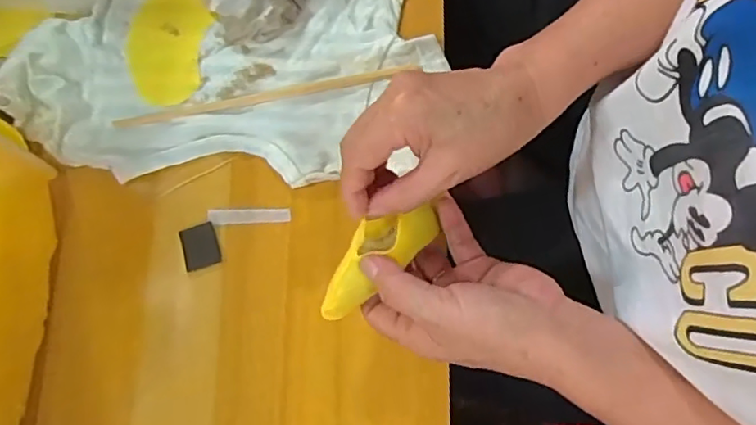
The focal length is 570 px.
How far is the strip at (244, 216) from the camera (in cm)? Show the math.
Endpoints: (207, 217), (291, 216)
Real size ≈ 6.1 cm
Size in the image = √((291 - 207)² + (217 - 216)²) = 84 px
Distance from the camera = focal length · real size / size in the image = 570 · 6.1 / 84 = 41.4 cm
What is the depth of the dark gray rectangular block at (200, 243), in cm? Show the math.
Endpoints: (194, 225), (206, 268)
Real size ≈ 3.1 cm
Size in the image = √((206 - 194)² + (268 - 225)²) = 45 px
Distance from the camera = focal length · real size / size in the image = 570 · 3.1 / 45 = 39.3 cm
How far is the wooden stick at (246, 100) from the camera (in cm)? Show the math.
Endpoints: (113, 123), (418, 69)
Real size ≈ 23.2 cm
Size in the image = √((418 - 113)² + (123 - 69)²) = 310 px
Distance from the camera = focal length · real size / size in the image = 570 · 23.2 / 310 = 42.7 cm
